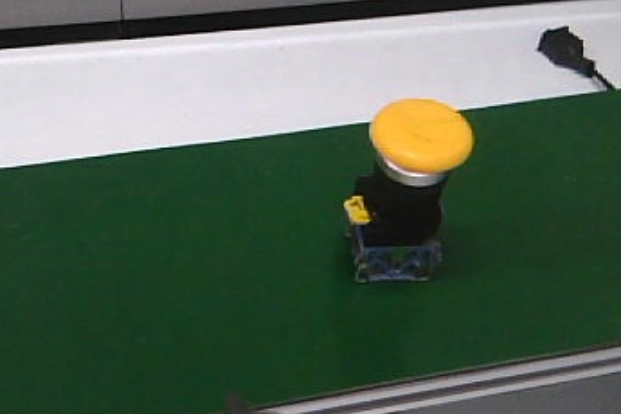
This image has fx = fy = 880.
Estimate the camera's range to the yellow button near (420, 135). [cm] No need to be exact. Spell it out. Thirty-three centimetres
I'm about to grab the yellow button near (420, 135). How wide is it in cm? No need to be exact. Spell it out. Four centimetres
